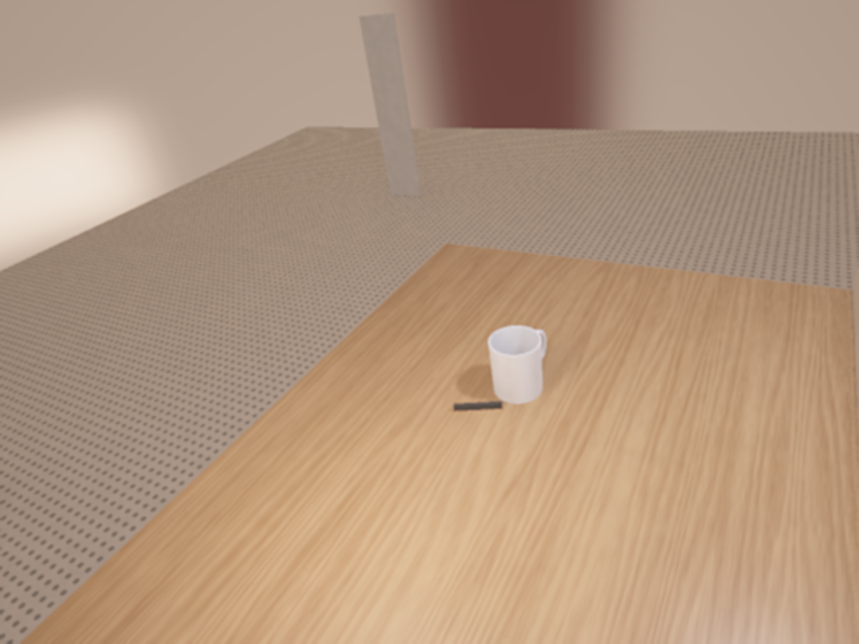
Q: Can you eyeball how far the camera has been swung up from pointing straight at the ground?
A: Roughly 58 deg
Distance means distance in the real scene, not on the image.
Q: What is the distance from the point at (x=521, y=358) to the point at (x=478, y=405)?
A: Roughly 0.126 m
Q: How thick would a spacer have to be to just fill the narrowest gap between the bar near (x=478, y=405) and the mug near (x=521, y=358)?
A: Roughly 0.013 m
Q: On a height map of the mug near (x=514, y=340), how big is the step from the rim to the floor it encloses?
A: Roughly 0.109 m
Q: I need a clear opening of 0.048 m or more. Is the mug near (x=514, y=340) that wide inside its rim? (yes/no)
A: Yes
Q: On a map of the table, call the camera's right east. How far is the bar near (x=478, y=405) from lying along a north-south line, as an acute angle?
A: Roughly 81 deg
